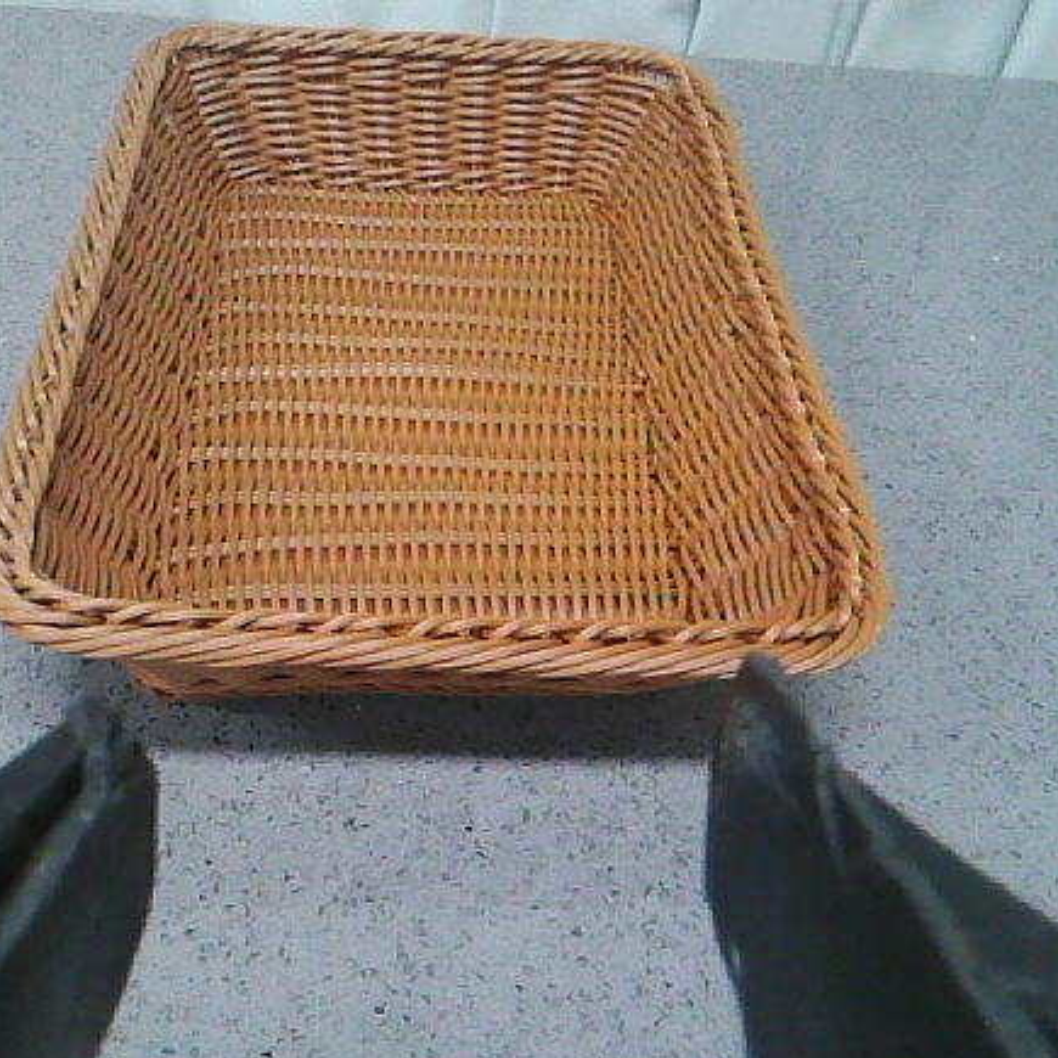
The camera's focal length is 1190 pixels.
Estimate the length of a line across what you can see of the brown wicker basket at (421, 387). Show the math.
Physical size ≈ 24.3 cm
Opposite edges: (32, 361), (811, 361)
Size in pixels = 811 − 32 = 779 px
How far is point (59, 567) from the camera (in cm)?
32.3
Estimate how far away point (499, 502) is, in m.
0.406
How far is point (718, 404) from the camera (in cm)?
40.9
